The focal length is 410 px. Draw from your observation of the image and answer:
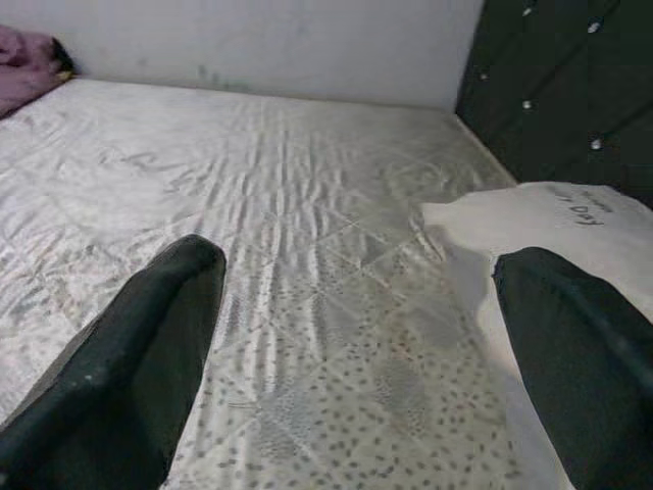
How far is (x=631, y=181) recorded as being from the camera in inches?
27.15

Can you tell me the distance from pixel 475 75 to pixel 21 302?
1.242 meters

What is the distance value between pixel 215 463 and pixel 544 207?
0.538 m

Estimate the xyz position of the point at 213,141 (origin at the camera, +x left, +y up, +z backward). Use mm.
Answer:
(285, 247, -1022)

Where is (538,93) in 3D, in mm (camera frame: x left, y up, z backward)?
(-477, 337, -940)

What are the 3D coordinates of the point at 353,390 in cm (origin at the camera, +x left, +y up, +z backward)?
(-3.0, -18.1, -50.1)

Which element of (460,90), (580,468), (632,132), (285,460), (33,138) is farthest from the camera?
(460,90)

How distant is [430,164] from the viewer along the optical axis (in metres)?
1.051

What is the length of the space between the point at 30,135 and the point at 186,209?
0.500 meters

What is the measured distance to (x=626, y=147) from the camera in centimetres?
70.1

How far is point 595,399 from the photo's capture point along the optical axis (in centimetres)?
6.9

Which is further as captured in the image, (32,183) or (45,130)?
(45,130)

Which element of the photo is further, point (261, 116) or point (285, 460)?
point (261, 116)

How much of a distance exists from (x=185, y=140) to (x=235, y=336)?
2.091 ft

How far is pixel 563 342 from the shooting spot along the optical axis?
7.7cm

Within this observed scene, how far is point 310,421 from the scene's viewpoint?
1.518 ft

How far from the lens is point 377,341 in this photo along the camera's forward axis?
1.865 feet

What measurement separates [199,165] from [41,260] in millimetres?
380

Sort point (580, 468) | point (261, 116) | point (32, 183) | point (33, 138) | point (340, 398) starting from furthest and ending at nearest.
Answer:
point (261, 116) → point (33, 138) → point (32, 183) → point (340, 398) → point (580, 468)

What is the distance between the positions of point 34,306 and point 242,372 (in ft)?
0.990

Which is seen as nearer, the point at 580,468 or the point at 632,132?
the point at 580,468

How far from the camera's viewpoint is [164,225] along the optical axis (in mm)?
725

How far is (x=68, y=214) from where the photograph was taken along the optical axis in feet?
2.367
